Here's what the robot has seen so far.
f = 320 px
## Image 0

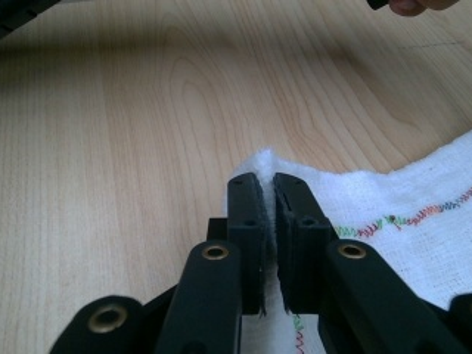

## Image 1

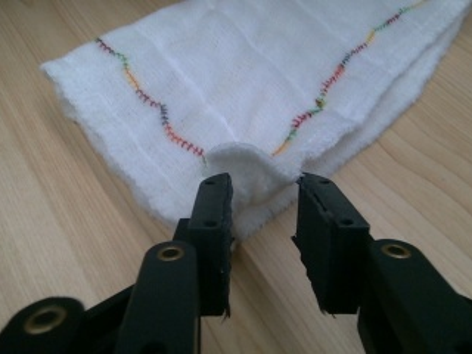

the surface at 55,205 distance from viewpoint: 13.7 centimetres
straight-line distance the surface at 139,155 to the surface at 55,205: 4.1 centimetres
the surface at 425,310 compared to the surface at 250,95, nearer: the surface at 425,310
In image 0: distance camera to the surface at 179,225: 14.2 centimetres
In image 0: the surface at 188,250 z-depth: 13.7 centimetres
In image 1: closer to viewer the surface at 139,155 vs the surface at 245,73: the surface at 139,155
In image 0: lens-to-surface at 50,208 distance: 13.8 centimetres
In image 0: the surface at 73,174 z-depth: 14.7 centimetres
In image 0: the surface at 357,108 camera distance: 19.5 centimetres
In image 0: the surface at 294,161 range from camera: 16.7 centimetres
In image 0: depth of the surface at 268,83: 19.5 centimetres
